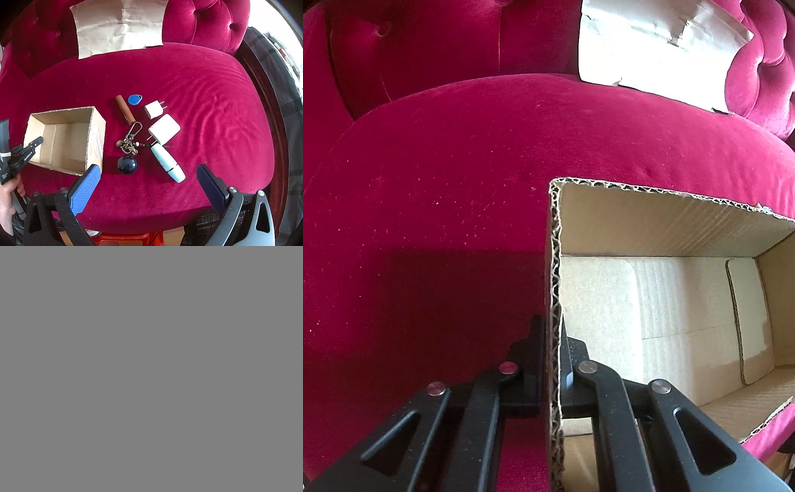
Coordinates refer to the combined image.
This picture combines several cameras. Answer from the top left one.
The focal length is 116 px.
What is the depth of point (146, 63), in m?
0.30
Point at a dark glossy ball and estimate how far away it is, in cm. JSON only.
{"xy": [127, 164], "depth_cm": 19.1}
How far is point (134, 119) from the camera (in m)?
0.24
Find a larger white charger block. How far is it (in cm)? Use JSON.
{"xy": [164, 129], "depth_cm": 22.2}
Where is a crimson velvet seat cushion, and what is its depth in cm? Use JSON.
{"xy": [199, 90], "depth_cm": 27.9}
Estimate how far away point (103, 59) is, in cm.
30.1
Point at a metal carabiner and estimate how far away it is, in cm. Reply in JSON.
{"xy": [130, 139], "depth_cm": 23.6}
